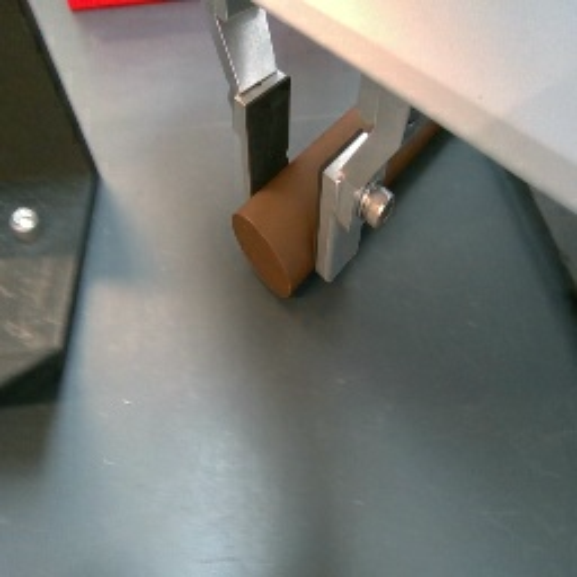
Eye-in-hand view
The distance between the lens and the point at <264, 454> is 12.2 cm.
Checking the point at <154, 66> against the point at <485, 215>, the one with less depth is the point at <485, 215>.
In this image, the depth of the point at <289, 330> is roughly 14.2 cm.
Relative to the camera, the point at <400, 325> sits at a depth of 14.3 cm.
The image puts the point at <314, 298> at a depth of 14.8 cm.
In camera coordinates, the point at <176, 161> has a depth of 18.2 cm.
